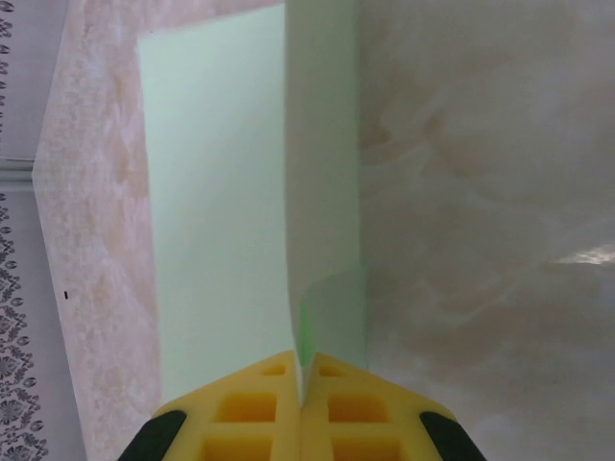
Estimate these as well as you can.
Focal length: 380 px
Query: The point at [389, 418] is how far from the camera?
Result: 0.064 meters
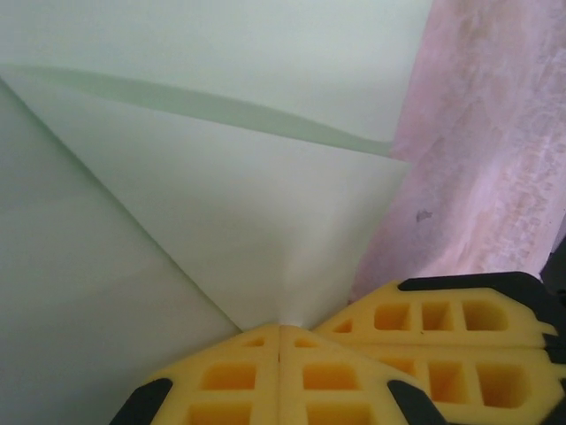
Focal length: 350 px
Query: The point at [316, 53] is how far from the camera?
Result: 0.075 meters
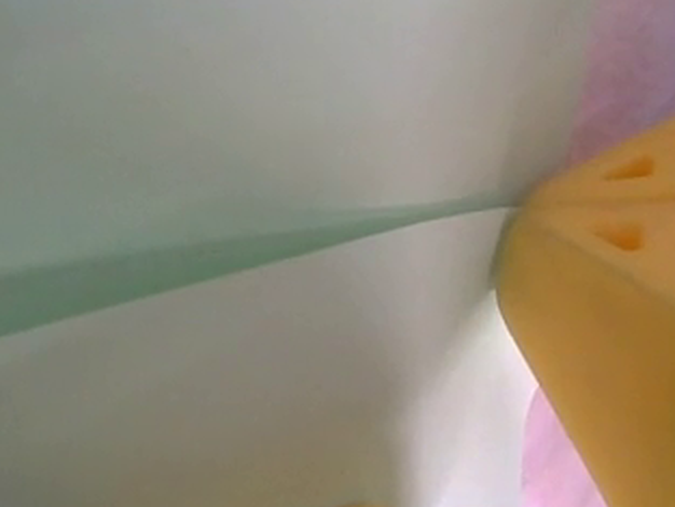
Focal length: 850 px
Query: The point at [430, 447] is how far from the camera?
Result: 0.113 meters
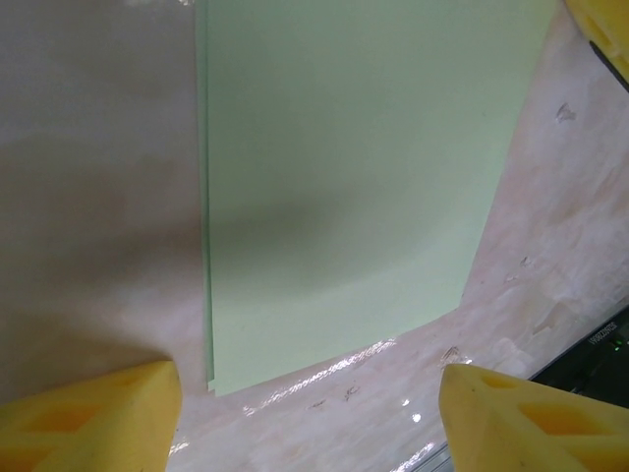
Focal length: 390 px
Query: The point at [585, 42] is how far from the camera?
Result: 0.118 meters
